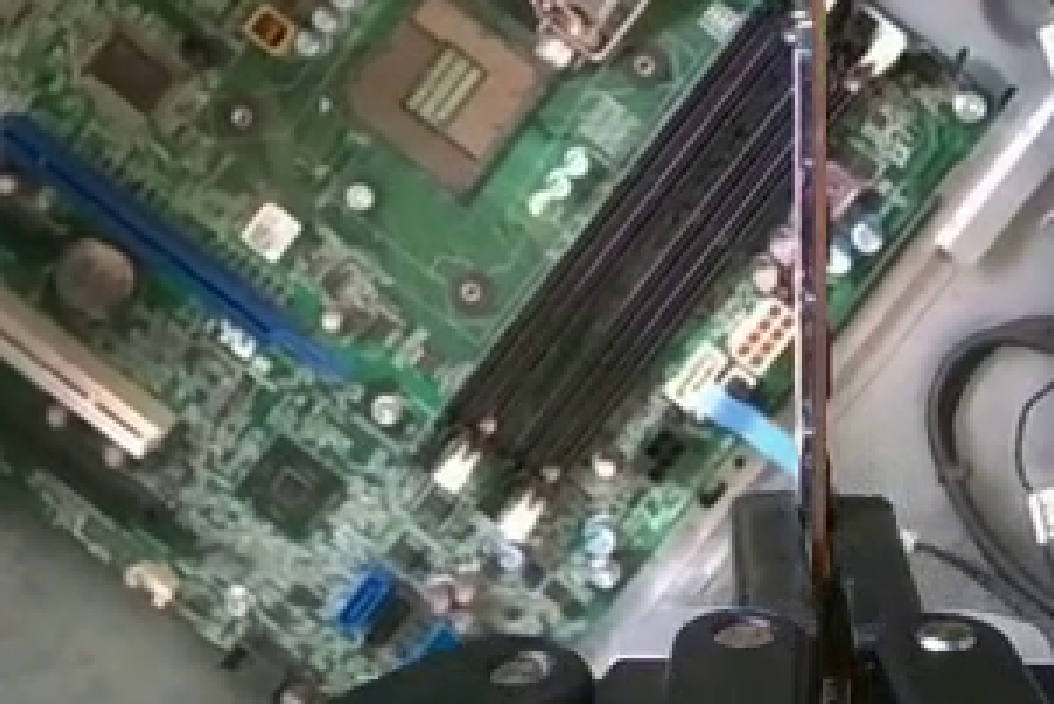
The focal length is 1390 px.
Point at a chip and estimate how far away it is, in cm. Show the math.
Position in the image: (288, 488)
Edge pixels: (256, 461), (322, 513)
Span in the image = √((322 - 256)² + (513 - 461)²) = 84 px
Physical span ≈ 2.2 cm
Distance = focal length · physical span / span in the image = 1390 · 2.2 / 84 = 36.4 cm
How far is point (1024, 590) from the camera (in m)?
0.361
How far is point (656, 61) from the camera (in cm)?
36.1
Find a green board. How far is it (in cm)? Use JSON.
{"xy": [218, 8], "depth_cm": 35.8}
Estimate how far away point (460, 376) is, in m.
0.366
